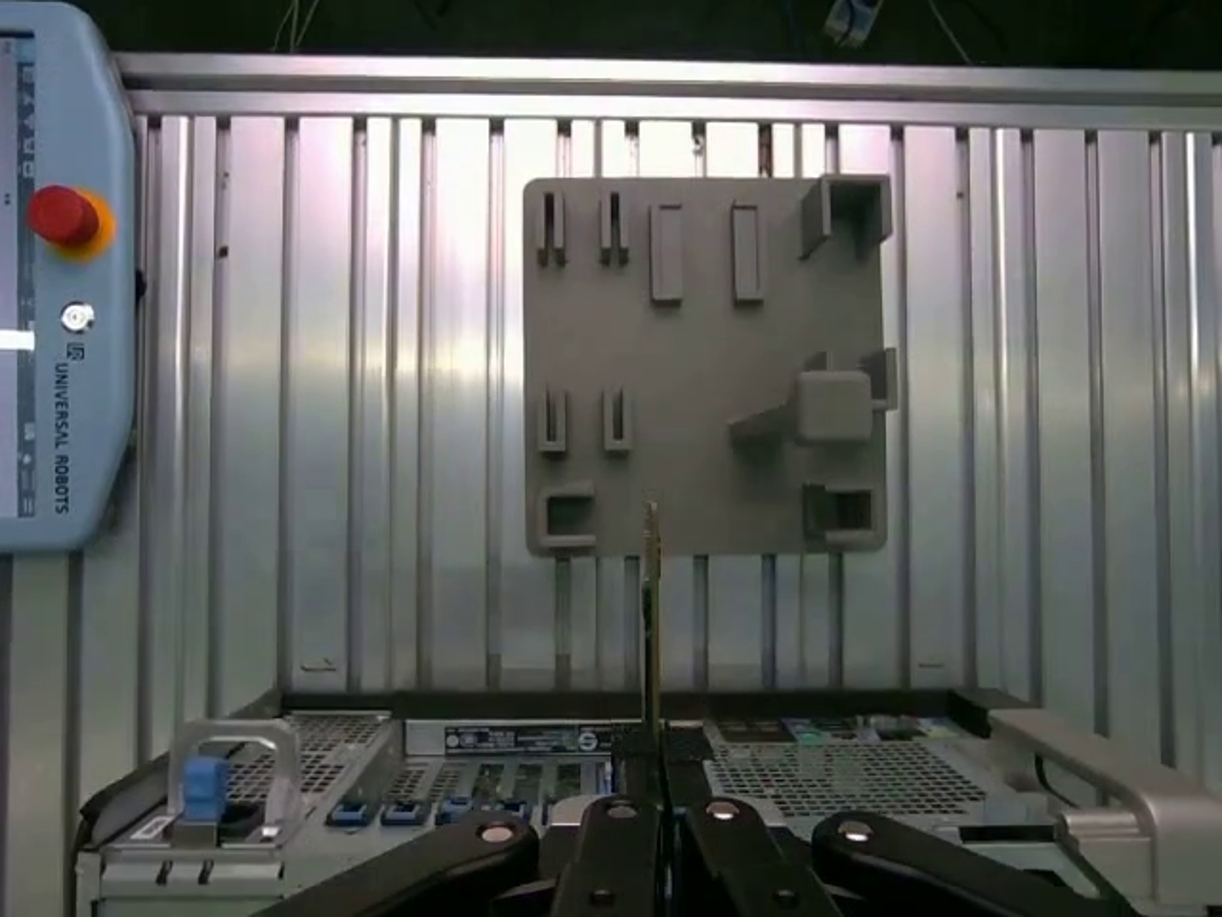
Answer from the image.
- With the gripper opened to 8 centimeters, will the grey holder plate fit between the fingers? Reply YES or NO.
= NO.
- i need the depth for the red button
Use centimetres. Roughly is fine.
= 38
- Guess how far the grey holder plate is from the lens. Use centimetres. Roughly is fine.
= 43
